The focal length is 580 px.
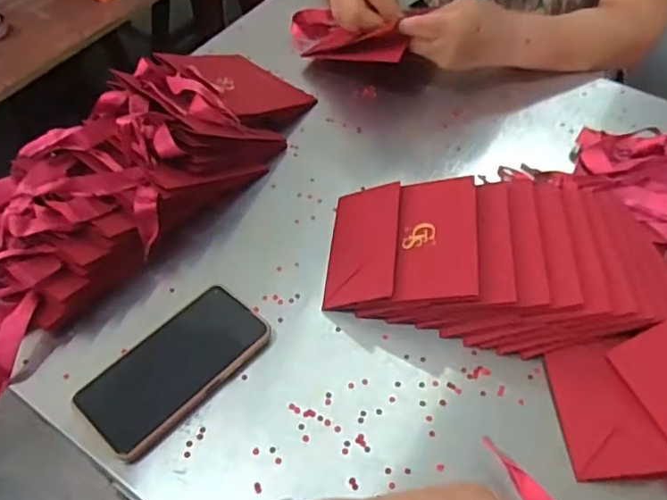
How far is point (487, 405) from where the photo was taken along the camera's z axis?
1.583 ft

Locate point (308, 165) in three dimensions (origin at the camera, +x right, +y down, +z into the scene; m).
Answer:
(-0.029, -0.093, 0.650)

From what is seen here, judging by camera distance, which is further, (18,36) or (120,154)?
(18,36)

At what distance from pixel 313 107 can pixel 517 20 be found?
250mm

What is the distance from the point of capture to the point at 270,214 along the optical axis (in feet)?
1.993

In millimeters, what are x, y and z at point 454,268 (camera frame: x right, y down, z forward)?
(105, 17, 512)

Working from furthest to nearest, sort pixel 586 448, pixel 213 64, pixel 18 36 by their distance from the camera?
pixel 18 36 → pixel 213 64 → pixel 586 448

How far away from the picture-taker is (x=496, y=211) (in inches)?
21.41

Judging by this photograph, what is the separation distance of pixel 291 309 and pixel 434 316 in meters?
0.129

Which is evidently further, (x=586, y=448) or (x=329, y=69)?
(x=329, y=69)

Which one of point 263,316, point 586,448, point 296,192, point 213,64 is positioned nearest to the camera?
point 586,448

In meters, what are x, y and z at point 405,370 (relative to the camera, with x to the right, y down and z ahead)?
(0.062, 0.105, 0.497)

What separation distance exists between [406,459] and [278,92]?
1.518 ft

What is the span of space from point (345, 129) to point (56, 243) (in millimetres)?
342

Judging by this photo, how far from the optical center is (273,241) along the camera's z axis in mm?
584

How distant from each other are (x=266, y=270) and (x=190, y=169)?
12.1 centimetres

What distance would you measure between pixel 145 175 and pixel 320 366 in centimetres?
24.7

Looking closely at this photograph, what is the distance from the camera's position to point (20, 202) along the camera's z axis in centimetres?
51.1

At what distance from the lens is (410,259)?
52.9 centimetres

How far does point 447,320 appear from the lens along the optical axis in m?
0.510

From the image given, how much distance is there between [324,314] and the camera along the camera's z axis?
0.531m

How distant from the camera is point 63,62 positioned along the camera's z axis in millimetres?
1259
